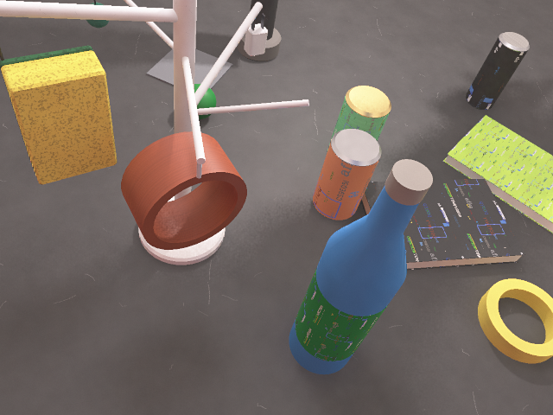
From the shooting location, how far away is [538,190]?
78.9 centimetres

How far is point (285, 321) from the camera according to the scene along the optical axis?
1.980ft

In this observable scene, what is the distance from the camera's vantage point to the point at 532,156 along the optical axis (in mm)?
837

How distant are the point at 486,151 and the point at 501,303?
27.7cm

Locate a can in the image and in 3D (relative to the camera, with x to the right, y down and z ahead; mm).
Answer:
[346, 173], at (88, -43, 632)

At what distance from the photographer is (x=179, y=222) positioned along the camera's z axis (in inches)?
17.80

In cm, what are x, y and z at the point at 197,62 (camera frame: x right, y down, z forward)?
(-13.9, -25.4, 87.8)

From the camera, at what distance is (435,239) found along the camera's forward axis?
0.690 m

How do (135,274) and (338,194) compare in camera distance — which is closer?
(135,274)

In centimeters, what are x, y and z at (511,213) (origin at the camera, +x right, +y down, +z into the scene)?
(36.3, 0.9, 77.4)

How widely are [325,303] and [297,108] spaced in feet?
1.520

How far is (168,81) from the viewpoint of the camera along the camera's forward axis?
0.835 meters

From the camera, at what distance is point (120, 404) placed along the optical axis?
20.38 inches

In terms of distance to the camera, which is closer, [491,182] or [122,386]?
[122,386]

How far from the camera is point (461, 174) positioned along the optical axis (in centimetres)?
81.1

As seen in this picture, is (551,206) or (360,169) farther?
(551,206)

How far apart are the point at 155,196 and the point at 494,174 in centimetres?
60.8

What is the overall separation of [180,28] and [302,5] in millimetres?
707
